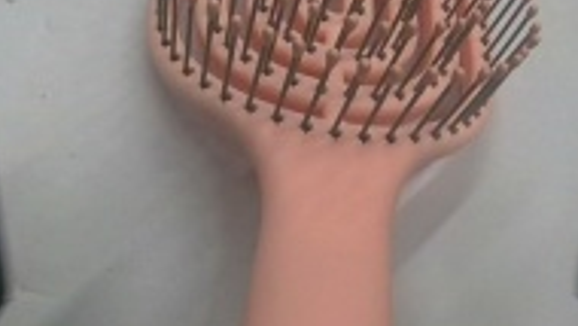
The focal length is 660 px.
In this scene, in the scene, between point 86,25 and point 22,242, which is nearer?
point 22,242

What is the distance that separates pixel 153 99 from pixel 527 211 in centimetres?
7.8

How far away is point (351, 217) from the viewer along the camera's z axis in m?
0.097

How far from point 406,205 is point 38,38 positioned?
8.0 cm

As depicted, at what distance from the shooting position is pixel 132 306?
109mm

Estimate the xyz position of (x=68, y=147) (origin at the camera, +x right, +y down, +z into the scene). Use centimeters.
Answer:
(-4.1, -0.3, 12.2)

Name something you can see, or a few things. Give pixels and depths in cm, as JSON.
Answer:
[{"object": "pink hairbrush", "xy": [333, 159], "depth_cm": 10.4}]

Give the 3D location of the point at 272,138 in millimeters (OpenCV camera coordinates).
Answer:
(-3, -4, 105)

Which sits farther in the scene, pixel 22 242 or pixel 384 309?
pixel 22 242

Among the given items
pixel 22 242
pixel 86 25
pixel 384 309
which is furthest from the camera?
pixel 86 25

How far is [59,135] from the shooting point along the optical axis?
0.403ft

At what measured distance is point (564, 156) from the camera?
0.465 ft

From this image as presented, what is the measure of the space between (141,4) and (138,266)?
59 mm

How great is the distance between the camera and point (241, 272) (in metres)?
0.116

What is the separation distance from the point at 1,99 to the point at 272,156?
0.188ft

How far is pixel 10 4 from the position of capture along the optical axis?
0.136 m

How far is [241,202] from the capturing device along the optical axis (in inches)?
4.83

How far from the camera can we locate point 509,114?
145 millimetres
